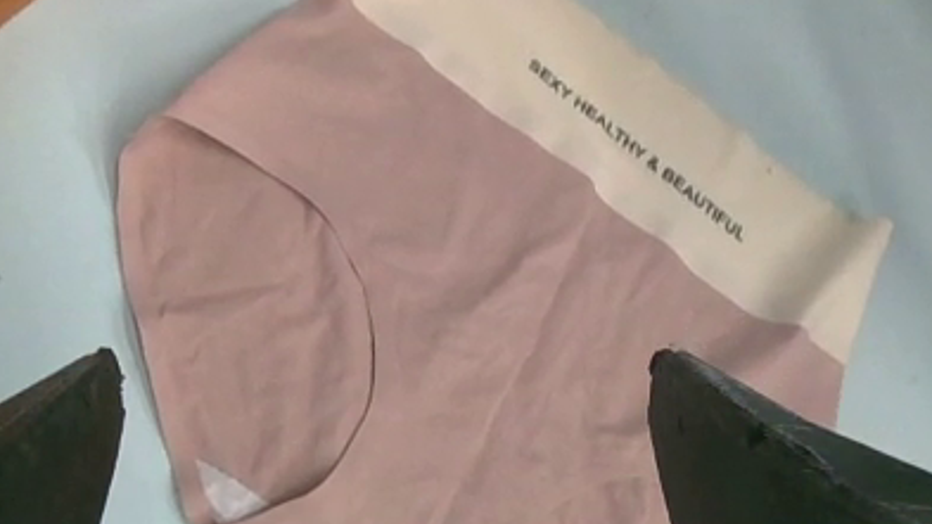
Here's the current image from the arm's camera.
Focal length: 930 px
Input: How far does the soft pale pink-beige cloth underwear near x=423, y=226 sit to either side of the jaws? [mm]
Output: Right by 15 millimetres.
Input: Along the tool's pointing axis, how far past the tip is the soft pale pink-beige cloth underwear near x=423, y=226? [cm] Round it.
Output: 17 centimetres.
